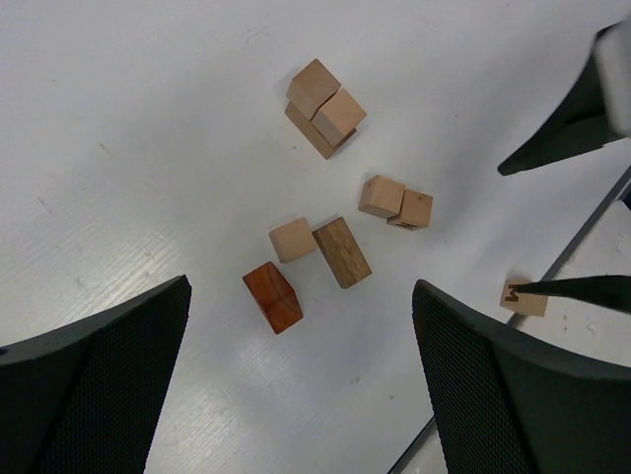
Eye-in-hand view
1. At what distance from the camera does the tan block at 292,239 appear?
324 millimeters.
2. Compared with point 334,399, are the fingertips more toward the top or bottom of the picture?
Top.
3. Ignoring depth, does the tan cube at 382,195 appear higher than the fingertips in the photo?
Yep.
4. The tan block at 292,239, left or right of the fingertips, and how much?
Left: 14 millimeters.
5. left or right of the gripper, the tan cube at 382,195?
Right.
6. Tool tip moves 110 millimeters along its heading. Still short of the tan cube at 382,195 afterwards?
Yep.
